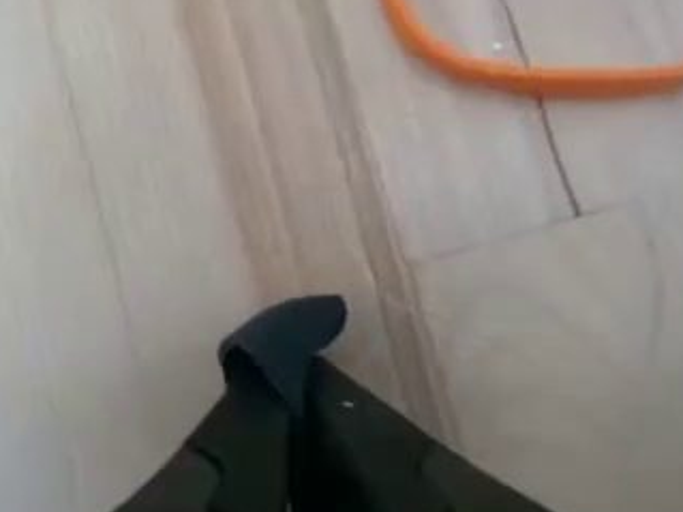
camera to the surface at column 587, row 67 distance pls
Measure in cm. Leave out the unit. 10.9
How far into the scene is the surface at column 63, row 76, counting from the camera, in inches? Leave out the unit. 4.4
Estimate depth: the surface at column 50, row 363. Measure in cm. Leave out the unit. 10.7
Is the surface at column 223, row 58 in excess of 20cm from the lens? No.
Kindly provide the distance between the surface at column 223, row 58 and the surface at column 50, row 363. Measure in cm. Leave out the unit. 5.7
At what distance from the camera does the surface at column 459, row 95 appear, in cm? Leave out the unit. 10.8
